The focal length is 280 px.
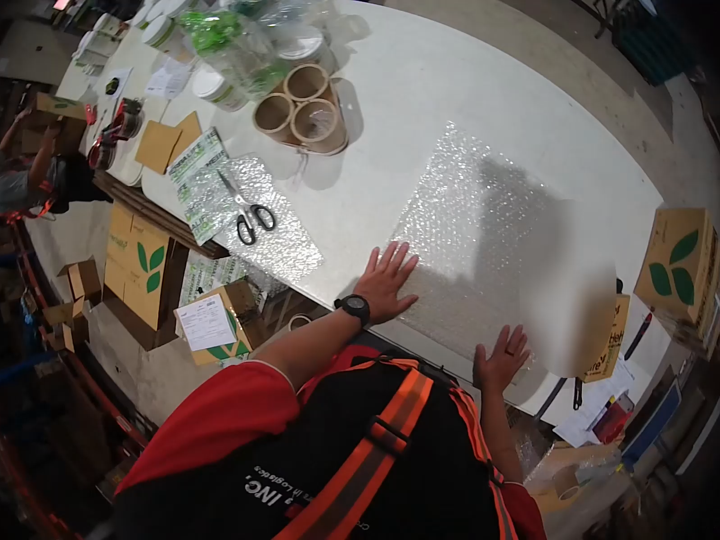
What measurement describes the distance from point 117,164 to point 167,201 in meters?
0.39

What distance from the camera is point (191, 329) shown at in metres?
0.76

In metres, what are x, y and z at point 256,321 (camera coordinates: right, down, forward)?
(-0.316, 0.159, 0.797)

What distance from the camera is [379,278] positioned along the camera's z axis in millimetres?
536

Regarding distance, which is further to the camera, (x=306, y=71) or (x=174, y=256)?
(x=174, y=256)

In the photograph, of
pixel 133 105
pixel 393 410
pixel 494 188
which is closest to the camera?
pixel 393 410

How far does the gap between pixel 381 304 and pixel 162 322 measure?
0.95m

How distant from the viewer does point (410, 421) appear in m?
0.25

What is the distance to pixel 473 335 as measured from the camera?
54.7cm

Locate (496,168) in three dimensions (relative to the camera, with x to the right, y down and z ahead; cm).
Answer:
(29.0, -21.1, 50.1)

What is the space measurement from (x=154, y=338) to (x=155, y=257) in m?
0.48

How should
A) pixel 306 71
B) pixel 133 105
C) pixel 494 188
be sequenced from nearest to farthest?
pixel 306 71 < pixel 494 188 < pixel 133 105

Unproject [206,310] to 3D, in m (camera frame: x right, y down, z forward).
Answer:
(-0.455, 0.120, 0.729)

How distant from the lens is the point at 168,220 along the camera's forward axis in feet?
2.19

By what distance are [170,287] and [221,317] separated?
1.229 feet

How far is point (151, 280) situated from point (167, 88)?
27.89 inches

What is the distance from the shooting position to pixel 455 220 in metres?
0.52

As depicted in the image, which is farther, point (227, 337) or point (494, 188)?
point (227, 337)

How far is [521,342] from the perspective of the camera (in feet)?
1.72

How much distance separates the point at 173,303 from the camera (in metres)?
0.93

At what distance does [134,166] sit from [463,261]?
3.296 ft

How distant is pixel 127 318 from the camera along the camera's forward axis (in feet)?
3.34

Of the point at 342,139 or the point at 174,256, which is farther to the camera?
the point at 174,256
